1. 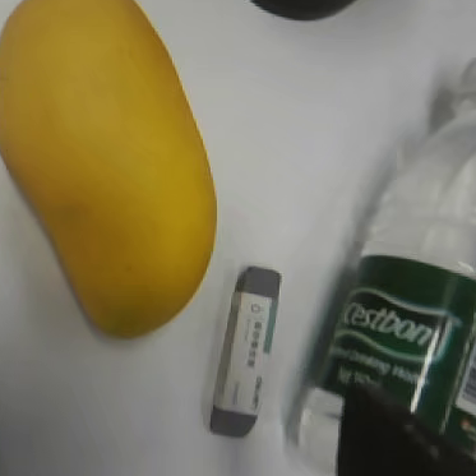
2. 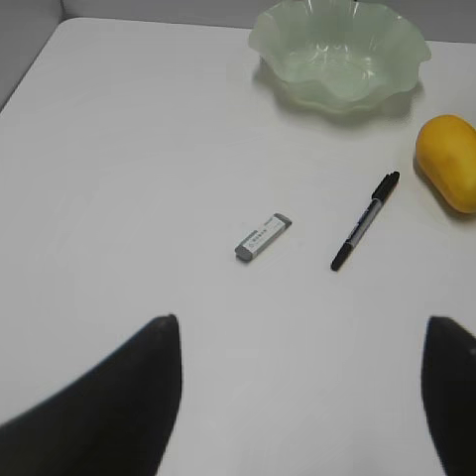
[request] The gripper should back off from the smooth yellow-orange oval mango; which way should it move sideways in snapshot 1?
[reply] right
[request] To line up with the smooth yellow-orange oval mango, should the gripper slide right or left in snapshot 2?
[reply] right
